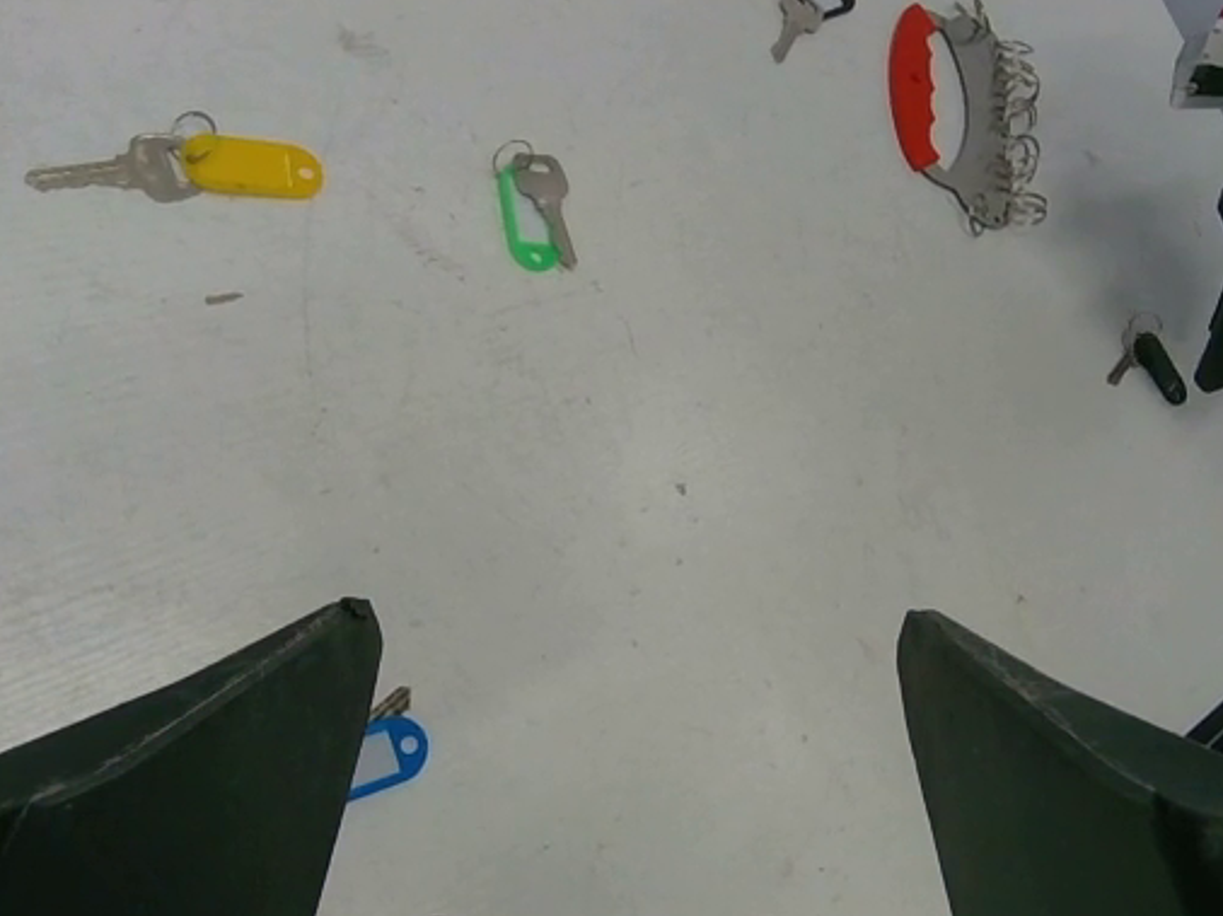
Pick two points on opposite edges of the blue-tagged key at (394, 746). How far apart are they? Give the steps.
Physical size ~ 2.5 cm
Edges: (384, 790), (403, 715)
Apparent size = sqrt((403 - 384)**2 + (790 - 715)**2) = 77 px
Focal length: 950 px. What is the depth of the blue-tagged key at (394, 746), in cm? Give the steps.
Depth = focal length * physical size / apparent size = 950 * 2.5 / 77 = 30.8 cm
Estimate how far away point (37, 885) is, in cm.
7.2
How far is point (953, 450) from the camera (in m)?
0.471
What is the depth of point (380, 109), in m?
0.378
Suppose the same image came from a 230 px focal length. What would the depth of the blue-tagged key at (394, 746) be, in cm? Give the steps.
Depth = focal length * physical size / apparent size = 230 * 2.5 / 77 = 7.5 cm
